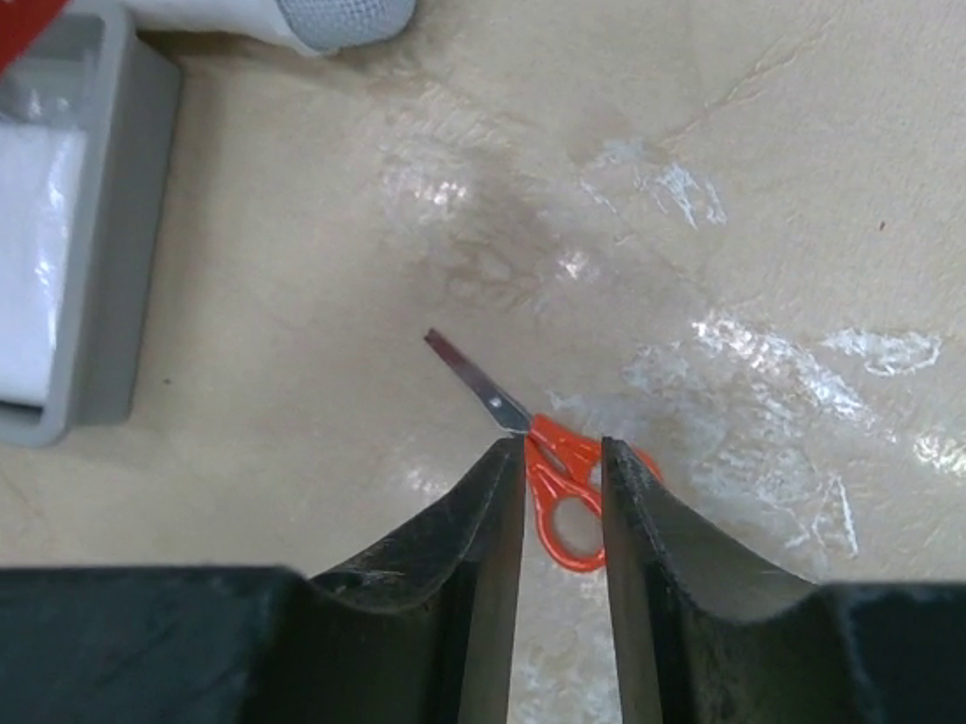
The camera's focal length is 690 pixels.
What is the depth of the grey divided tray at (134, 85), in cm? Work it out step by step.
True size ~ 13.3 cm
Edges: (75, 424), (100, 0)
Size in the image = sqrt((100 - 75)**2 + (424 - 0)**2) = 425 px
Depth = focal length * true size / size in the image = 690 * 13.3 / 425 = 21.6 cm
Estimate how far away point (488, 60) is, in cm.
22.6
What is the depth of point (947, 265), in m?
0.20
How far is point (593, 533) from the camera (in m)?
0.21
